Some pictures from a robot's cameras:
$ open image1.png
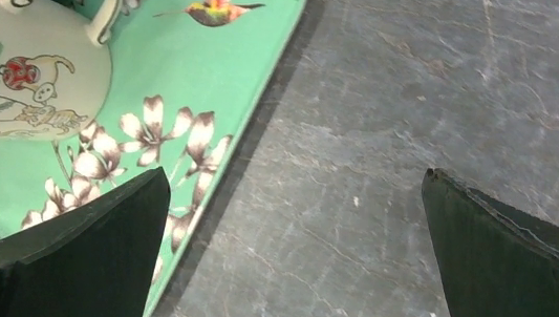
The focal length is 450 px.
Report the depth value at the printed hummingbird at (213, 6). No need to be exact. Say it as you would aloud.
thirty-one centimetres
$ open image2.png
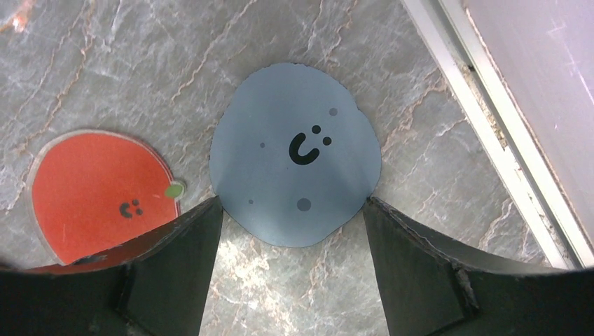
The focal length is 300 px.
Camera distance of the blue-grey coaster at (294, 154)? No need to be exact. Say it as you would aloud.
fifteen centimetres
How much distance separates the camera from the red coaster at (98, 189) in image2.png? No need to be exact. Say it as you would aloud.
sixteen centimetres
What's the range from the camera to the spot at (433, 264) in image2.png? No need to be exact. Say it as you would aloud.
eight centimetres
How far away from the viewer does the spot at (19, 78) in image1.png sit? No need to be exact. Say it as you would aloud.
twenty-seven centimetres
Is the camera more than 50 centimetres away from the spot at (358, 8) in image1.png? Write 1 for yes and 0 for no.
0
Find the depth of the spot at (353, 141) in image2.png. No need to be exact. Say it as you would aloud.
fourteen centimetres
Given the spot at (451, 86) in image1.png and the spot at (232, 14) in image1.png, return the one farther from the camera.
the spot at (232, 14) in image1.png
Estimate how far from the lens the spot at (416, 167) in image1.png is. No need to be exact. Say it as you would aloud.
twenty-seven centimetres
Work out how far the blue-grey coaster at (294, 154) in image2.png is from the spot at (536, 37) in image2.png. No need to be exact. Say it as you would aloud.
thirteen centimetres
